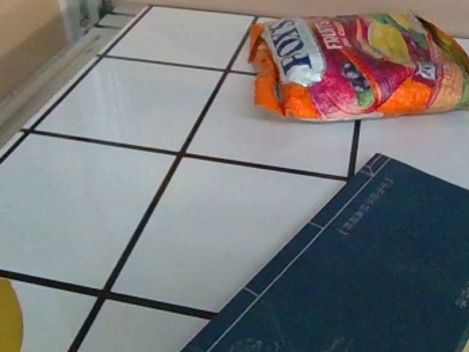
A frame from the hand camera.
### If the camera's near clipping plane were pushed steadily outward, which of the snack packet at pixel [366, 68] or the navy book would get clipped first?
the navy book

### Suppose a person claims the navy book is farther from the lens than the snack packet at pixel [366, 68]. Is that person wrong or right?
wrong

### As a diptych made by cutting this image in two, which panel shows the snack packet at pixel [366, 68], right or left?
right

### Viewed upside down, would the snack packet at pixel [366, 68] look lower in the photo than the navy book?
yes

